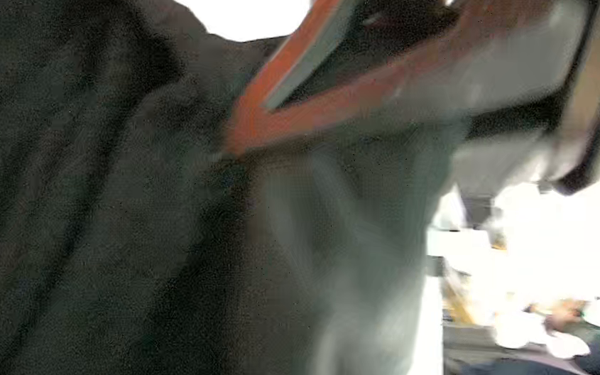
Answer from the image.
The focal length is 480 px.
From where the picture was taken, the surface at 491,19 is about 0.107 metres away.
The camera depth at the surface at 361,77 is 0.114 metres.
The photo places the surface at 564,45 at a depth of 0.108 metres.
